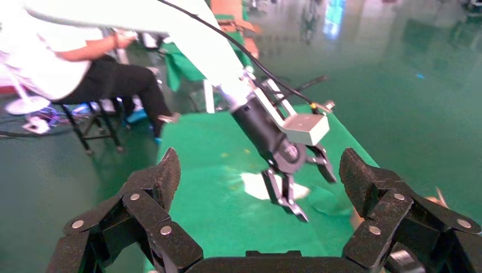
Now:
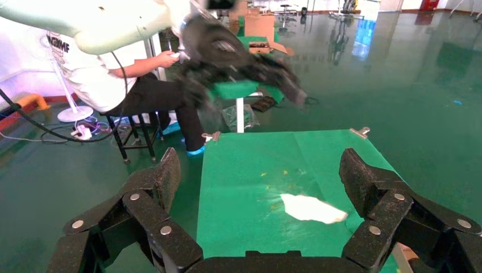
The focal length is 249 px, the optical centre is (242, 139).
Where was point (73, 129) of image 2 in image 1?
[25, 121]
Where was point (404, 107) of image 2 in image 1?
[373, 84]
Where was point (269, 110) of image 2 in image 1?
hidden
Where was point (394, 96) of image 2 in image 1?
[362, 73]
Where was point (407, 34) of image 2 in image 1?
[375, 12]
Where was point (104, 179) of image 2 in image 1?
[65, 173]
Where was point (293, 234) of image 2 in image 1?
[253, 215]
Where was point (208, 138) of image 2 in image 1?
[167, 121]
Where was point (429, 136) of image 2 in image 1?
[395, 110]
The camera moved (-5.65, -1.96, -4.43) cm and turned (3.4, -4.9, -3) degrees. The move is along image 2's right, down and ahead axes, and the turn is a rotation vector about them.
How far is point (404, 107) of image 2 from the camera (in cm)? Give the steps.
Same point in image 1: (373, 84)
Lens distortion: small
Without the rotation = (373, 84) rotated by (-3.4, 4.9, 3) degrees = (402, 105)
Shift in x = 402 - 404 = -2 px, too small to triangulate
Estimated depth ~ 237.8 cm
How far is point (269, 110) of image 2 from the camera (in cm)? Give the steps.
Same point in image 1: hidden, so can't triangulate
Estimated depth ~ 237.5 cm
